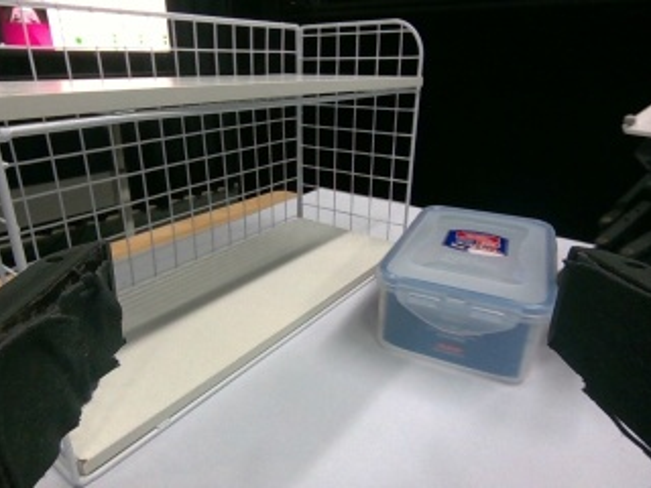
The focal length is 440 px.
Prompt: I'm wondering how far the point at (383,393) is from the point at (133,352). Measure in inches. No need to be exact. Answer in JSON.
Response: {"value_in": 7}

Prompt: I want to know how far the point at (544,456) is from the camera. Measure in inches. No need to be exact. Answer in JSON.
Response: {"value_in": 10}

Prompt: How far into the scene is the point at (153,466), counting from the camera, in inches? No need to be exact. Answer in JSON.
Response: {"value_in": 10}

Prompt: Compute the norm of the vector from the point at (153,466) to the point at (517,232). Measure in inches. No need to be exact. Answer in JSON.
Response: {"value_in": 14}

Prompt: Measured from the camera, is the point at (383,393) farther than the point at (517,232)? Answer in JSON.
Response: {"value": false}

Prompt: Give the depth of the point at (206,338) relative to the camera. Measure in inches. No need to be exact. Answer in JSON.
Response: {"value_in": 13}

